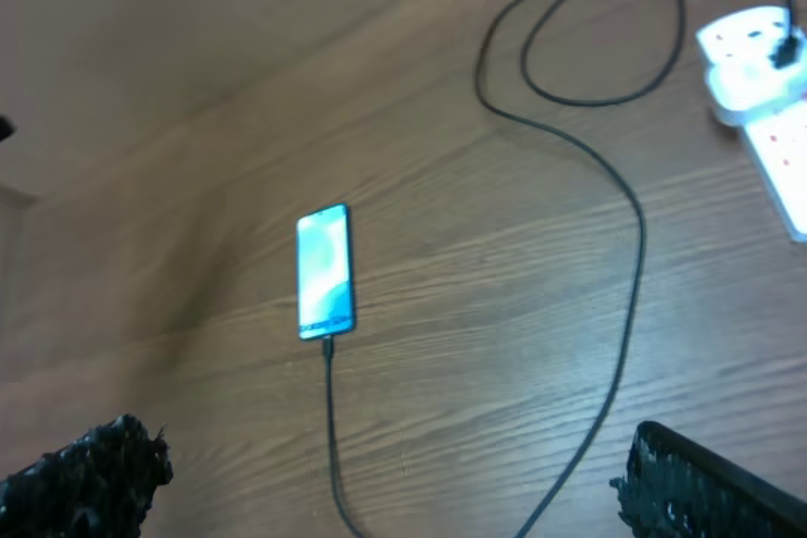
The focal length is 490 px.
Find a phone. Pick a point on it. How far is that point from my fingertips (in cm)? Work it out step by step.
Where the fingertips would meet: pixel (395, 445), depth ~ 9.5 cm
Phone: pixel (326, 283), depth ~ 56.6 cm
Ahead = object depth - fingertip depth = 56.6 - 9.5 = 47.1 cm
Right of the fingertips ~ -8.1 cm
Down from the fingertips ~ -1.6 cm
Total distance = sqrt(ahead**2 + right**2 + down**2) = sqrt(47.1**2 + (-8.1)**2 + (-1.6)**2) = 47.8 cm
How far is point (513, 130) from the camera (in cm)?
51.4
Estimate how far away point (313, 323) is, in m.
0.56
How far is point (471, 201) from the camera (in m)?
0.51
